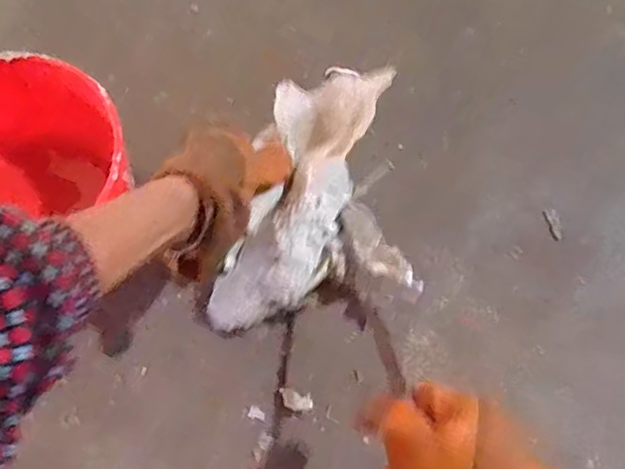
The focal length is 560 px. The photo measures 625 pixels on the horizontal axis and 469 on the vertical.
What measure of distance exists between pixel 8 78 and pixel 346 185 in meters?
0.283

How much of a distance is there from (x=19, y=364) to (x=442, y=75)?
446 millimetres

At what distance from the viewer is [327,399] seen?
44.8cm

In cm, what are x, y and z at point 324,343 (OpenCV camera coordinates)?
(0.9, 8.9, 45.7)

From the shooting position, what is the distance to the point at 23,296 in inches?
10.02

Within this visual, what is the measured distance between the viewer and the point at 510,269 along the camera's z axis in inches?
19.63

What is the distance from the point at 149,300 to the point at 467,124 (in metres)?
0.332

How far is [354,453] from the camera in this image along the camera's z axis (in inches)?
17.29

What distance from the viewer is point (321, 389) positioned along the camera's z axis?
44.9 cm

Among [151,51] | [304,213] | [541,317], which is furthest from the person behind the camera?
[151,51]

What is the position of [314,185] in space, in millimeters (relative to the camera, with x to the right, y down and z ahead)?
(2, -38, 436)

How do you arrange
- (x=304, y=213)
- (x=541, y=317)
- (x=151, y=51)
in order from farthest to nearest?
(x=151, y=51), (x=541, y=317), (x=304, y=213)

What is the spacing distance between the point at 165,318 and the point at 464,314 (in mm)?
252

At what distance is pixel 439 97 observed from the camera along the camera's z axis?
0.533m

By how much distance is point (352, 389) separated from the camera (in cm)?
45.0

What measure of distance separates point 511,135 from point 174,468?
41.5cm

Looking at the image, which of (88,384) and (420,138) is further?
(420,138)

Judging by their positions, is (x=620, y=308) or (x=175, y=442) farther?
(x=620, y=308)

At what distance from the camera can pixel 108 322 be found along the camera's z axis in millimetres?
453

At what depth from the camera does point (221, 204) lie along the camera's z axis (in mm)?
364

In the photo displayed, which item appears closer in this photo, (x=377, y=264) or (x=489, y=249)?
(x=377, y=264)

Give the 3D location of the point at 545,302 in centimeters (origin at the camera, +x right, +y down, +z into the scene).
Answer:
(20.1, 5.8, 48.9)

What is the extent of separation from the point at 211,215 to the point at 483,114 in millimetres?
302
